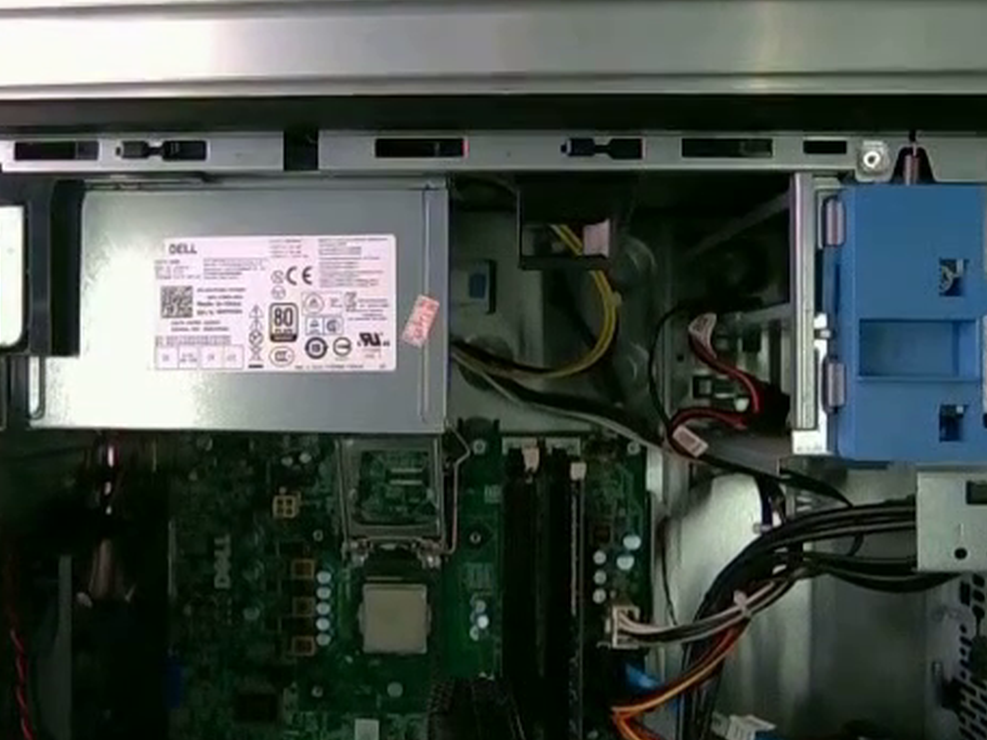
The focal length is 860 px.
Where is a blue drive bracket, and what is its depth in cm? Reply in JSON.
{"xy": [910, 291], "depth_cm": 25.0}
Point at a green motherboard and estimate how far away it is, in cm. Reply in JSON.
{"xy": [351, 572], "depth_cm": 40.9}
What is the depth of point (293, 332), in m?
0.270
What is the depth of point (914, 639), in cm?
42.1
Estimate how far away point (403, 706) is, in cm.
40.8
